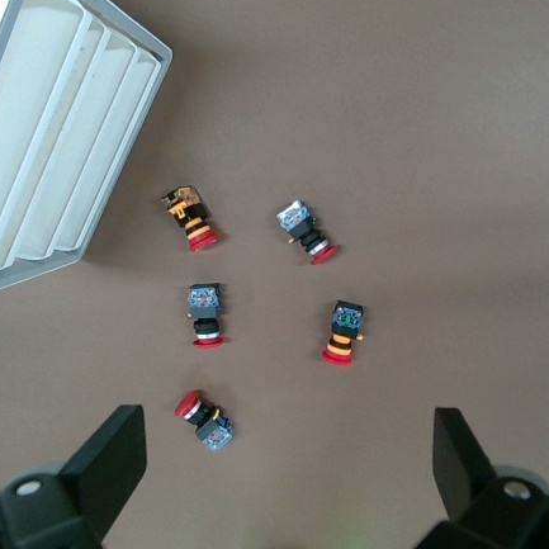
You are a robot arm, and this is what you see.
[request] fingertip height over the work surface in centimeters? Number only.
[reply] 46
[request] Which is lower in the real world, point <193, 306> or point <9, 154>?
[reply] point <193, 306>
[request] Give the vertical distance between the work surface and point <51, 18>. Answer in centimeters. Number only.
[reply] 24
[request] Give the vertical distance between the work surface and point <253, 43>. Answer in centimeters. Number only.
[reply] 0
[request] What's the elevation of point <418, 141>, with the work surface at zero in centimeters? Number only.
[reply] 0
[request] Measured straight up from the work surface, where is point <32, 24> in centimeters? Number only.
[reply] 25
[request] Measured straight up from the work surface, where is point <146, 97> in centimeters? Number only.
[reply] 2
